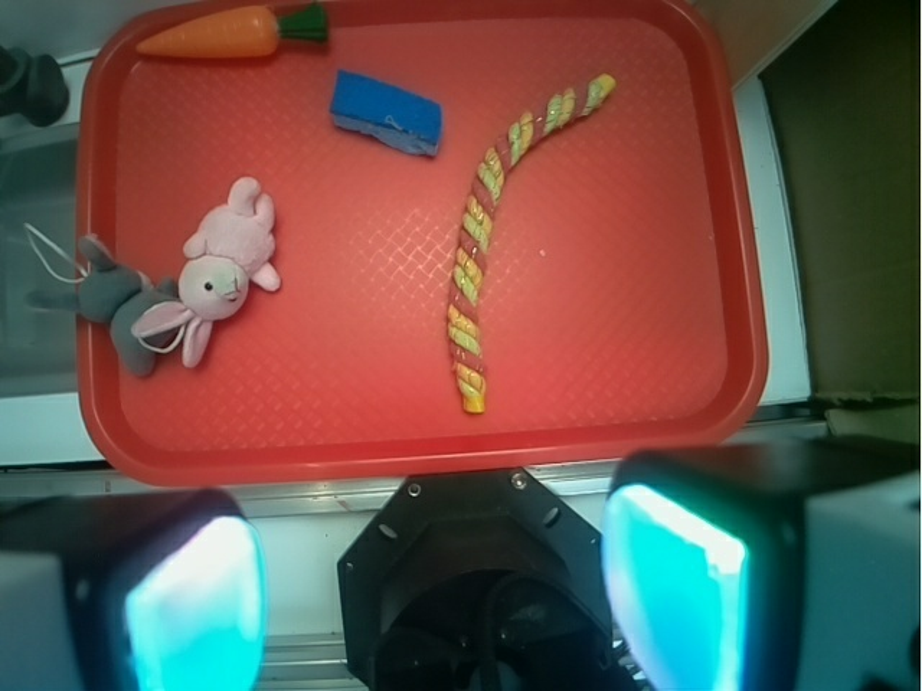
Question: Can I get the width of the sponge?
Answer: 0.034 meters

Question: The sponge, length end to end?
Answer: 0.068 meters

